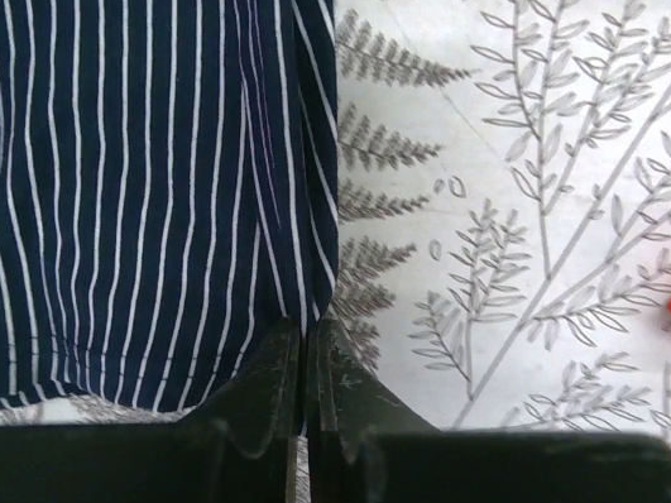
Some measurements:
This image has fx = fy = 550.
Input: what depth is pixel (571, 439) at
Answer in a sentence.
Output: The estimated depth of pixel (571, 439) from the camera is 3.3 cm.
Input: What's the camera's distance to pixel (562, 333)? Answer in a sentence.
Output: Relative to the camera, pixel (562, 333) sits at a depth of 13.9 cm.
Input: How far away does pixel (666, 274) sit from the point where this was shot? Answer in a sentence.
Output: The distance between the lens and pixel (666, 274) is 13.0 cm.
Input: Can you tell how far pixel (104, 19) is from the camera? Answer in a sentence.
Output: From the viewpoint of this photo, pixel (104, 19) is 13.2 cm away.
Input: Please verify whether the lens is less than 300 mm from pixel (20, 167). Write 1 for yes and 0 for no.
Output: 1
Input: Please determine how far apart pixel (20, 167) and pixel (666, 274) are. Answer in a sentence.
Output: Between pixel (20, 167) and pixel (666, 274), the distance is 17.1 cm.
